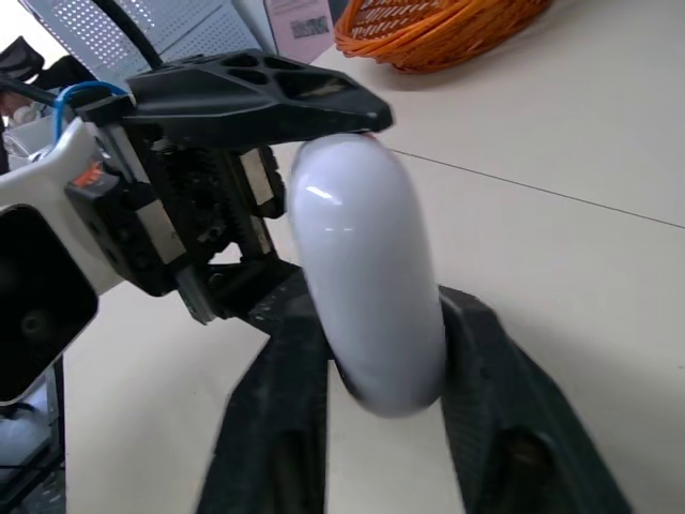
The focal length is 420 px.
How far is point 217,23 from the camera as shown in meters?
1.375

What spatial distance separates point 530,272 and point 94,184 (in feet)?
0.704

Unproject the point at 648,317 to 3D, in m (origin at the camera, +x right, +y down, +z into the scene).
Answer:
(0.140, 0.027, 0.187)

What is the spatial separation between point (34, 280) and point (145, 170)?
2.03 inches

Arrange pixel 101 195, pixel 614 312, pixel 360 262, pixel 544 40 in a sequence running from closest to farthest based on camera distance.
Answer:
pixel 360 262 < pixel 101 195 < pixel 614 312 < pixel 544 40

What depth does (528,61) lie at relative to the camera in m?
0.393

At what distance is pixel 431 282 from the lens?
7.2 cm

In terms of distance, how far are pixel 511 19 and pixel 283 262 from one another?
410mm

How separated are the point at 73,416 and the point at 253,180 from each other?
1.025 feet

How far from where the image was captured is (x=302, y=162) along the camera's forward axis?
0.244 feet

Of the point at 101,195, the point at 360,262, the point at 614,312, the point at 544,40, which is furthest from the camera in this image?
the point at 544,40

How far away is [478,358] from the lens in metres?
0.065

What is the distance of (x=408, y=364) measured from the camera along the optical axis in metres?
0.071

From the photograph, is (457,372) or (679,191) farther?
(679,191)

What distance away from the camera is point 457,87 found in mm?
423

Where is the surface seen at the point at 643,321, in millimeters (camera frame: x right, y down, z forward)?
(138, 29, 187)

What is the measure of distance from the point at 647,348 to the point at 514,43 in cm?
36.9

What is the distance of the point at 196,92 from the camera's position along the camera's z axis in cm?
9.6

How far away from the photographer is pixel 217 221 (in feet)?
0.485

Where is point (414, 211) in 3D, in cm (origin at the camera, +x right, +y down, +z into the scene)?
(1.2, -0.8, 6.8)

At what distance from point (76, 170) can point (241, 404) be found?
0.117 metres

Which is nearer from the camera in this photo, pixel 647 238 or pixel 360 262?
pixel 360 262

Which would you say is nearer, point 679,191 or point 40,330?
point 40,330
